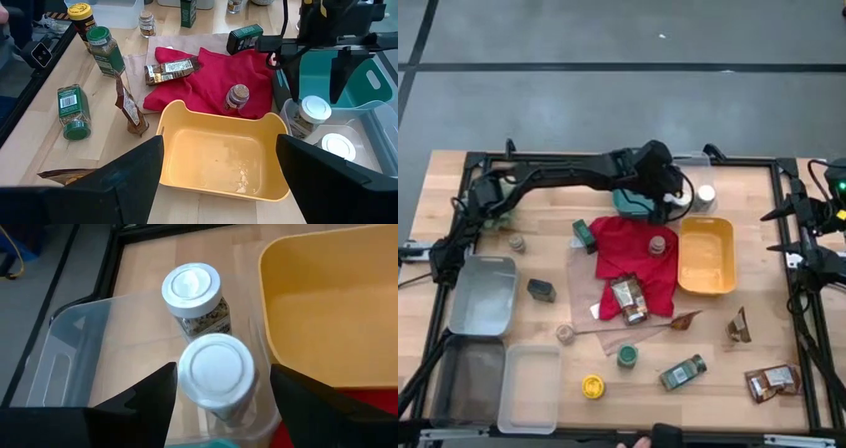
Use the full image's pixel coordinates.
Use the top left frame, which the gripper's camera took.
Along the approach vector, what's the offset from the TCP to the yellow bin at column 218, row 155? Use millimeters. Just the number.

232

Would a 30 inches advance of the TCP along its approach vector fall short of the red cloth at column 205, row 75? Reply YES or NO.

NO

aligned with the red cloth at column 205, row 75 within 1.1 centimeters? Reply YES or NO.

NO

